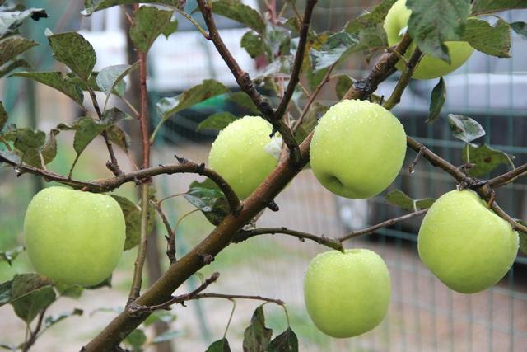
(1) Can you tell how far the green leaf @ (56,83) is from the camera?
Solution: 83.6 centimeters.
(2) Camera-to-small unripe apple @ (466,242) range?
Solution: 78.6 centimeters.
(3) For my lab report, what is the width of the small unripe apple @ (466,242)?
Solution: 7.5 centimeters.
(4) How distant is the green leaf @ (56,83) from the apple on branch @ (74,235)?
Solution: 12.3 centimeters.
